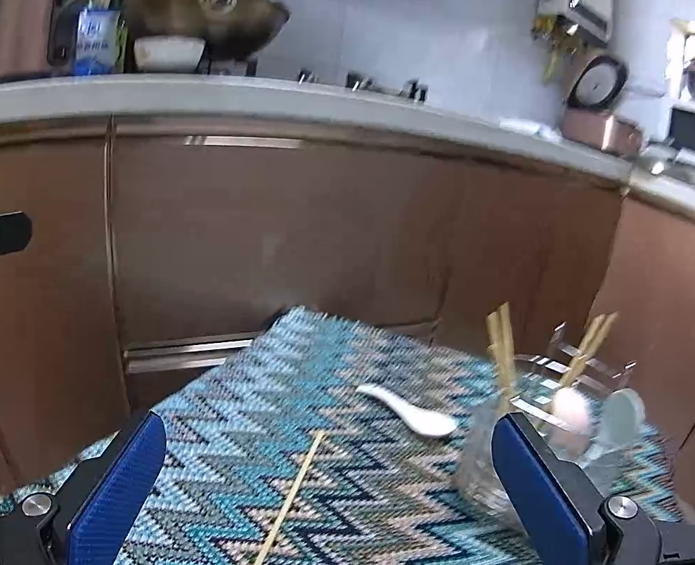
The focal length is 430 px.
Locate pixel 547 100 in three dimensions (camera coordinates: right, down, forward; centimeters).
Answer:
(77.6, -70.4, 144.6)

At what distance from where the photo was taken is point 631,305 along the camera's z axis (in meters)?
0.980

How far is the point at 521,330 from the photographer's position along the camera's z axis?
97.7cm

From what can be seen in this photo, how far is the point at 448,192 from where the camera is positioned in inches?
28.12

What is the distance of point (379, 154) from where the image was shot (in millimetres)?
630

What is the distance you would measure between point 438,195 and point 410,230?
3.04 inches

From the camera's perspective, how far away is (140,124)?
464mm

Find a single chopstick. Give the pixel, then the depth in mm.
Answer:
(283,510), 327 mm

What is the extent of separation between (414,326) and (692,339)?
726mm

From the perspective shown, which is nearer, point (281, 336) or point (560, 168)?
point (281, 336)

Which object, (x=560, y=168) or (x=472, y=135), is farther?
(x=560, y=168)

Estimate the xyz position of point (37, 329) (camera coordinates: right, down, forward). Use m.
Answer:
(-0.436, 0.064, 0.496)

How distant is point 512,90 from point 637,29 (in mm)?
697

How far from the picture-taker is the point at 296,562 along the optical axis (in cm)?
28.5

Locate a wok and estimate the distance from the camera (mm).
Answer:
[207, 14], 569 mm

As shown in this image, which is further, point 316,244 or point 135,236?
point 316,244

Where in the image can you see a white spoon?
(411, 414)

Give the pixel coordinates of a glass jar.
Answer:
(474, 450)

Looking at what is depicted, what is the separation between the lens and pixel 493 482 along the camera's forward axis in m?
0.333

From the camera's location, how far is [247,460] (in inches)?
14.99

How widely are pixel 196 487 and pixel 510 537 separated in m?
0.287
